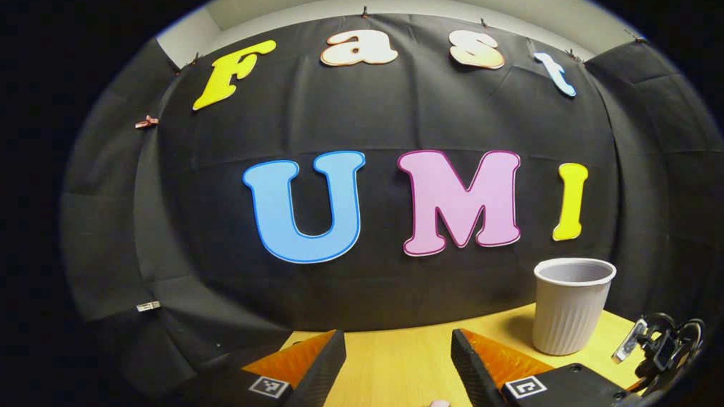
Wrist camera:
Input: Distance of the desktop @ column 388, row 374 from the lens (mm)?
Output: About 383 millimetres.
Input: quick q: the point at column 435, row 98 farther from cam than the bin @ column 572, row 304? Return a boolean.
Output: true
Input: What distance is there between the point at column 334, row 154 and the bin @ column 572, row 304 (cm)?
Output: 67.1 centimetres
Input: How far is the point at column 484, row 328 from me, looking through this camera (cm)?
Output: Estimated at 51.5 centimetres.
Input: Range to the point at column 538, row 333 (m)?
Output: About 0.344 metres.
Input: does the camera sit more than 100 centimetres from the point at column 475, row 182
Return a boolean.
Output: false
